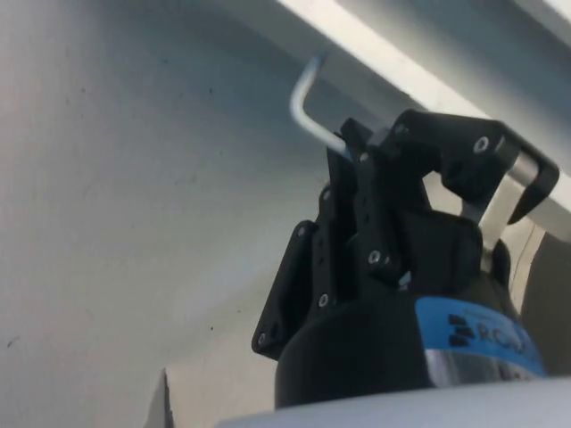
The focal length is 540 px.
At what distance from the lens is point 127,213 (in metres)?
0.53

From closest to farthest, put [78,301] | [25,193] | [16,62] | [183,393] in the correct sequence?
[16,62] → [25,193] → [78,301] → [183,393]

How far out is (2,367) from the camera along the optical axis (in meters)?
0.55

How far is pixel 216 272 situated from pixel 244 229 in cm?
5.4

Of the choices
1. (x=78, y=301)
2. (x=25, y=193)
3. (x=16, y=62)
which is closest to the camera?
(x=16, y=62)

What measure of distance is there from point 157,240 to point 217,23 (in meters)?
0.21

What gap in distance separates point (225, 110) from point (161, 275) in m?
0.18

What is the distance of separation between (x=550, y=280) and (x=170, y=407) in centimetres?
45.5

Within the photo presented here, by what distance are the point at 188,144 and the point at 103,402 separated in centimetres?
29.4

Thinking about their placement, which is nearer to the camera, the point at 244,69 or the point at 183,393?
the point at 244,69

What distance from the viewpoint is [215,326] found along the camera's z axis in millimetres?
583

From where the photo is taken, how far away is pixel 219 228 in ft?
1.81

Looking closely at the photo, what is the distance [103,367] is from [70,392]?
0.04 m

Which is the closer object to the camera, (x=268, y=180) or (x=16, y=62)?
(x=16, y=62)

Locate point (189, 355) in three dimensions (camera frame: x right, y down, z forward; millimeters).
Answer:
(-106, 142, 587)

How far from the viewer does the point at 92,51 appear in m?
0.48

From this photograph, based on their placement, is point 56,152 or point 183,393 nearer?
point 56,152

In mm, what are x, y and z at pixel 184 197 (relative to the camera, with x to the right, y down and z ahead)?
(-102, -26, 536)

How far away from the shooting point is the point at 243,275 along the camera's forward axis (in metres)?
0.57

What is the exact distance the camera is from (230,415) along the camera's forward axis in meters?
0.62

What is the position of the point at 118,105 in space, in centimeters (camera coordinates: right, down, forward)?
(-15.5, -10.8, 49.9)

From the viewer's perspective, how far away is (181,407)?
1.980ft

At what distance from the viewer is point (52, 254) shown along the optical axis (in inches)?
20.77
